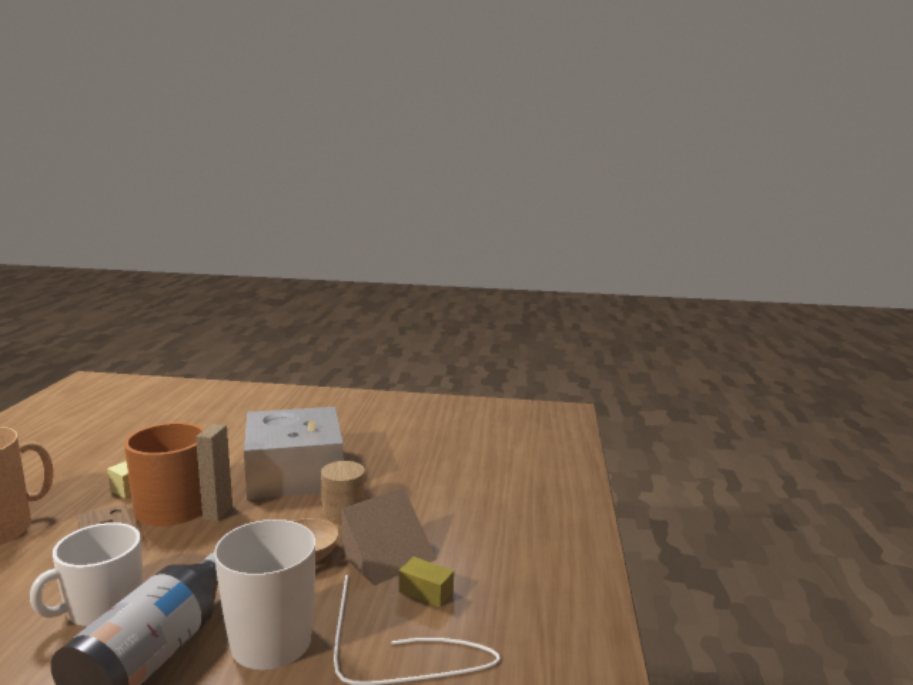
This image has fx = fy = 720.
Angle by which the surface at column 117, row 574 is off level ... 88°
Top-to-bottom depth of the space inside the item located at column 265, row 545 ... 0.103 m
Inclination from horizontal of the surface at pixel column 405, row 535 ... 41°
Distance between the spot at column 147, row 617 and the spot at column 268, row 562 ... 0.122 m
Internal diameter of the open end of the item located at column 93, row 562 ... 0.073 m
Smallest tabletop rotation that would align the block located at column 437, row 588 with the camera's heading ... 63°
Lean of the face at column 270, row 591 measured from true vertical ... 2°
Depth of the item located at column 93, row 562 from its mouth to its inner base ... 0.068 m
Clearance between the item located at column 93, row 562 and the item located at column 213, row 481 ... 0.131 m
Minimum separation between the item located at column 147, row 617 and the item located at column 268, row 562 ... 0.016 m
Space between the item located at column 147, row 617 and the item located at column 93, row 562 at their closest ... 0.027 m
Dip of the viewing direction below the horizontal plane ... 17°
